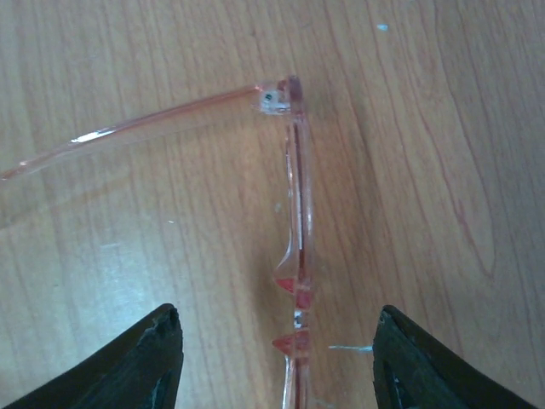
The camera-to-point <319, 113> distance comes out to 13.6 centimetres.
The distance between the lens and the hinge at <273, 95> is 13.7 centimetres.
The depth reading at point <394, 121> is 13.4 centimetres.
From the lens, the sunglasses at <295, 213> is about 13.3 centimetres away.
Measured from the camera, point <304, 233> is 13.3 centimetres away.
